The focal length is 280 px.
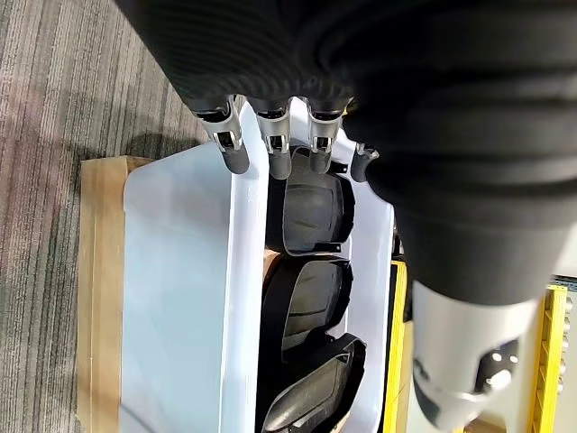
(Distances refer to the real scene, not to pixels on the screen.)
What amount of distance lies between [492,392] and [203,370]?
26.9 cm

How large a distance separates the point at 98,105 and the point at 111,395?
47.4 cm

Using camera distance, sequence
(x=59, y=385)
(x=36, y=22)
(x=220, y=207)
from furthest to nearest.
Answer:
1. (x=59, y=385)
2. (x=36, y=22)
3. (x=220, y=207)

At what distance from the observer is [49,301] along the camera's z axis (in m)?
0.467

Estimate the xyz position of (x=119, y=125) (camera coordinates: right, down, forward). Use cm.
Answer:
(-31.9, -19.7, 51.5)

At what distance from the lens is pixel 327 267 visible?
46.3cm

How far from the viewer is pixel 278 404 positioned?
1.037ft

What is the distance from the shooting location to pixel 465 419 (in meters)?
0.072

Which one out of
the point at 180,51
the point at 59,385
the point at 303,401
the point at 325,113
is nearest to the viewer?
the point at 180,51

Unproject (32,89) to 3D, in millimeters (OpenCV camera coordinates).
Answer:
(-392, -216, 416)

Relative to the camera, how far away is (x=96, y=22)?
465 millimetres

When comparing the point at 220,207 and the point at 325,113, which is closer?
the point at 325,113

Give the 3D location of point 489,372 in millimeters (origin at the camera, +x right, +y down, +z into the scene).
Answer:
(44, 31, 63)

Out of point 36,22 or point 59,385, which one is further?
point 59,385

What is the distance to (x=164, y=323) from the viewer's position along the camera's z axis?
327mm

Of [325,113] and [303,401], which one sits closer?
[325,113]

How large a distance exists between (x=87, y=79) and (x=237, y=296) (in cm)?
49.8

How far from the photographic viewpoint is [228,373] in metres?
0.218

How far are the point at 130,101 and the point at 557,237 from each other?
25.17 inches

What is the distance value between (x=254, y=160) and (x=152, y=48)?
5.43 inches

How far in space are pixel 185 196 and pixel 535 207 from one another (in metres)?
0.296

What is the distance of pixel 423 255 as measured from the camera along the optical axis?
62mm

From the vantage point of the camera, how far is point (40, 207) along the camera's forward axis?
0.443 metres
